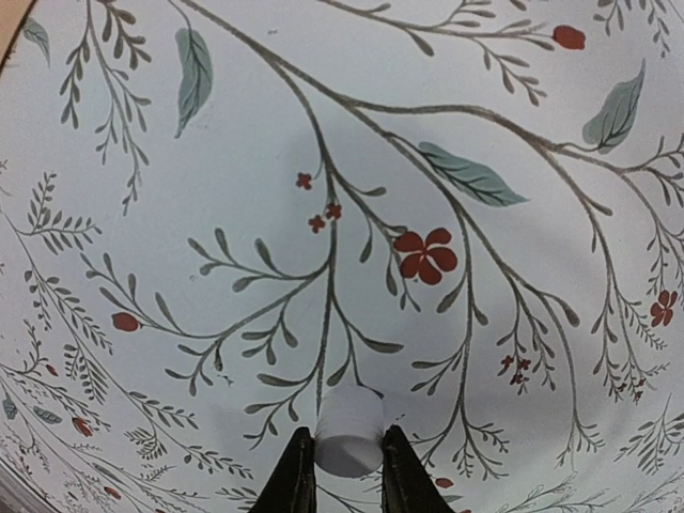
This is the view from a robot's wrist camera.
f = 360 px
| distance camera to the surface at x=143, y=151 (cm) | 8.4 |
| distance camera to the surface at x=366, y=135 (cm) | 8.0 |
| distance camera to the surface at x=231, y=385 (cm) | 10.6 |
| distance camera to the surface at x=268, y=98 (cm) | 7.8 |
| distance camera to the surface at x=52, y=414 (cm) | 12.5 |
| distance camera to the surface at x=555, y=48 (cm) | 6.9 |
